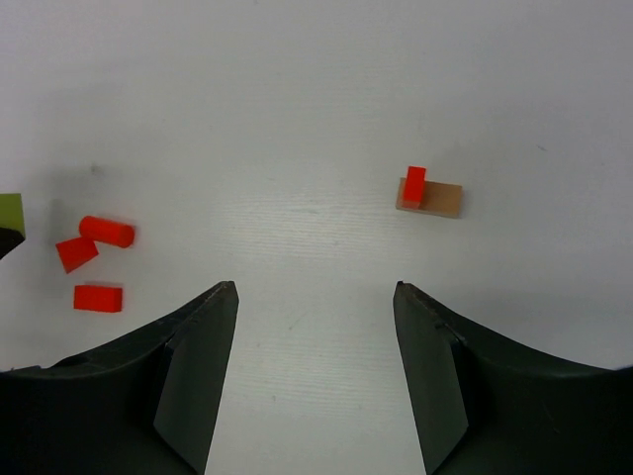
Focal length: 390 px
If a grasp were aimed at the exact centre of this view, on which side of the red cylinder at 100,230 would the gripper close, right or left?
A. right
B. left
A
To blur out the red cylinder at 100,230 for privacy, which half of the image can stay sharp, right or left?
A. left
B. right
B
